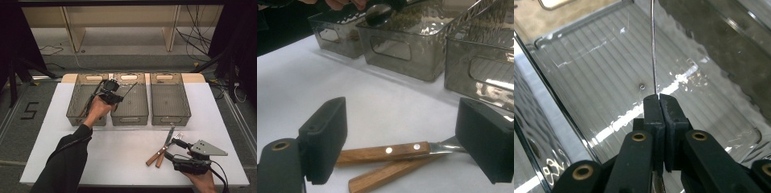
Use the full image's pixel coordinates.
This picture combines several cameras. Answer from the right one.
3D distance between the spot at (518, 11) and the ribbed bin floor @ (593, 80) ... 10.2 cm
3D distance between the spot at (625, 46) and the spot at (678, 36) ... 7.1 cm
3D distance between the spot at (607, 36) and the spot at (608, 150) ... 14.3 cm
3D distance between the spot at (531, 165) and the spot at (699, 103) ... 18.4 cm
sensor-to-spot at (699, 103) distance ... 20.1 cm
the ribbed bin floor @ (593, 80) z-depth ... 20.4 cm
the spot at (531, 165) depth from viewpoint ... 16.5 cm
